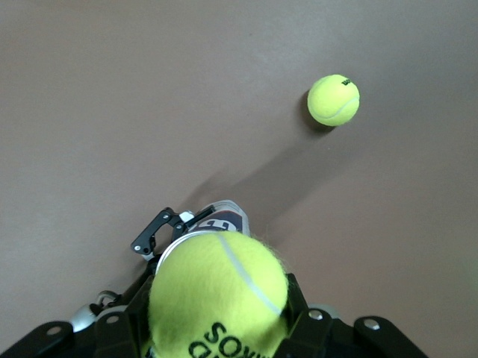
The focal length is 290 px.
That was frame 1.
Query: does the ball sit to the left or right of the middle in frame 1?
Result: Right.
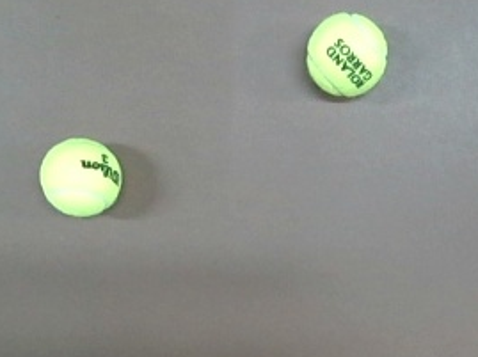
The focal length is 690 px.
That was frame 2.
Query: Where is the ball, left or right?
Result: Right.
